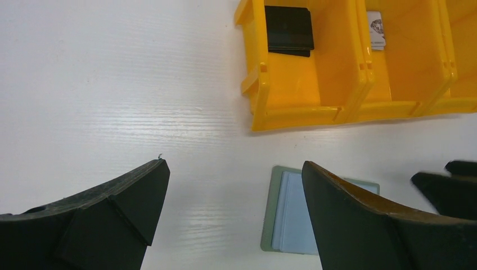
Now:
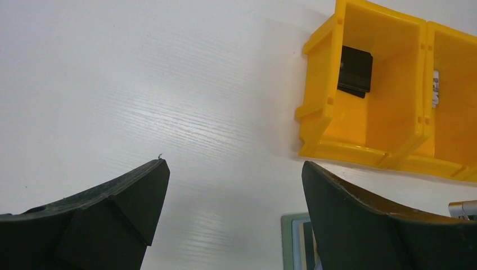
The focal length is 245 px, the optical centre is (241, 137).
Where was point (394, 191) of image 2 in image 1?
[359, 143]
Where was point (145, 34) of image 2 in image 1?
[57, 41]
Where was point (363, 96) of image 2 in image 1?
[308, 55]
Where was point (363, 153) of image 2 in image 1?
[315, 114]
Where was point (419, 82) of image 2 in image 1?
[354, 27]
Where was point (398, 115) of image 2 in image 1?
[342, 66]
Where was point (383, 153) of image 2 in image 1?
[335, 108]
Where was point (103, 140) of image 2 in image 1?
[40, 166]
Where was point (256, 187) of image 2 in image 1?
[217, 173]
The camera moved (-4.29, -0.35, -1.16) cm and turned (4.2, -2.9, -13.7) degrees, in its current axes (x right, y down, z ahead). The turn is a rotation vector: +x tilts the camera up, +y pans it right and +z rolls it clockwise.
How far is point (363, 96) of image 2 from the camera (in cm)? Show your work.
In image 1: (308, 55)
Lens distortion: small
Corrected for the turn = (308, 55) rotated by (-4.2, 2.9, 13.7) degrees = (335, 93)
Parallax in x = 335 − 363 = -28 px
Pixels from centre = 335 − 241 = 94 px
Depth = (focal length × move right − pixels from centre × move ahead) ÷ parallax = (245 × (-4.29) − 94 × (-1.16)) ÷ (-28) = (-1051.05 − (-109.04)) ÷ (-28) = -942.01 ÷ (-28) = 33.6 cm
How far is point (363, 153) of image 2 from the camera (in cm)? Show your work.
In image 1: (315, 114)
Lens distortion: small
Corrected for the turn = (315, 114) rotated by (-4.2, 2.9, 13.7) degrees = (330, 152)
Parallax in x = 330 − 363 = -33 px
Pixels from centre = 330 − 241 = 89 px
Depth = (focal length × move right − pixels from centre × move ahead) ÷ parallax = (245 × (-4.29) − 89 × (-1.16)) ÷ (-33) = (-1051.05 − (-103.24)) ÷ (-33) = -947.81 ÷ (-33) = 28.7 cm
